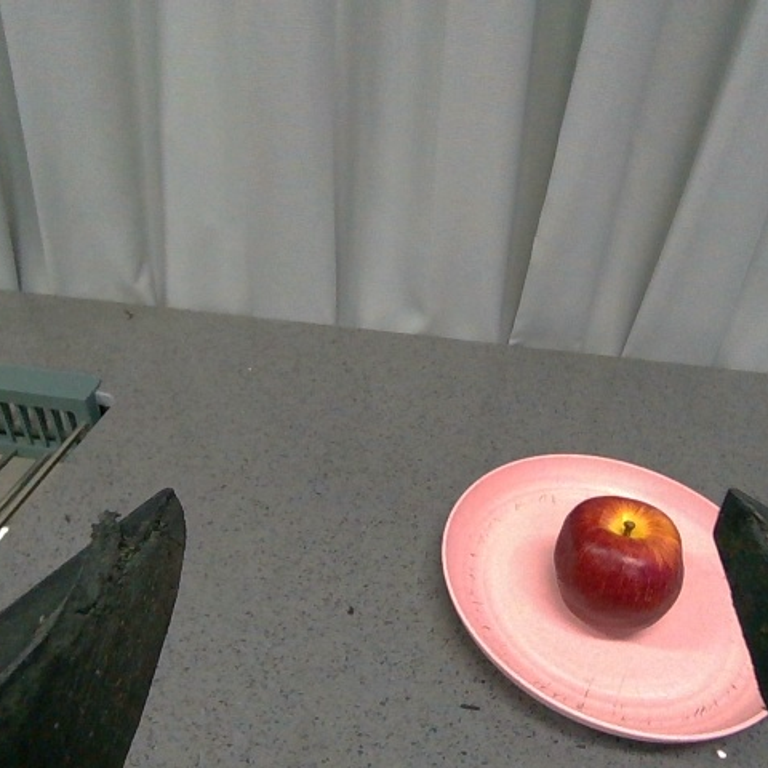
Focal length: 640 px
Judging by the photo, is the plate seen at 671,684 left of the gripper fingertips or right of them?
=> right
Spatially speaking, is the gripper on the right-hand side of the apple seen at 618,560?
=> no
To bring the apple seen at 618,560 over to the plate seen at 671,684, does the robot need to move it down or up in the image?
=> down
